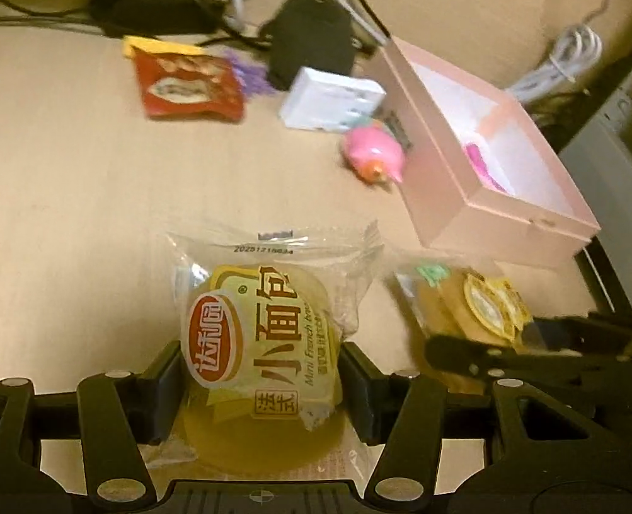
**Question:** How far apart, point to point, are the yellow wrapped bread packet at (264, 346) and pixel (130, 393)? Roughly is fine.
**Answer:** 4 cm

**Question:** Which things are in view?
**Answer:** Wrapped bread, another wrapped snack, a red packet, a white box, a pink toy, an open pink box, cables and a black gripper are in view.

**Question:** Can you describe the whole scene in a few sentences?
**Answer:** A black gripper is positioned around a clear-wrapped bread packet with Chinese lettering on a pale tabletop. Another wrapped snack lies to the right, near an open pink box. Farther back are a red snack packet, a small white box, a round pink toy and some cables.

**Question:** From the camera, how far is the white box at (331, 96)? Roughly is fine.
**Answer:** 35 cm

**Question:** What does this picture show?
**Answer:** It shows a black gripper at a packaged bread on a light-coloured table, with snacks, a toy and boxes around it.

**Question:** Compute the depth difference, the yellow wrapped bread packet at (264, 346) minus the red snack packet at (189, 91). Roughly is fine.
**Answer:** -17 cm

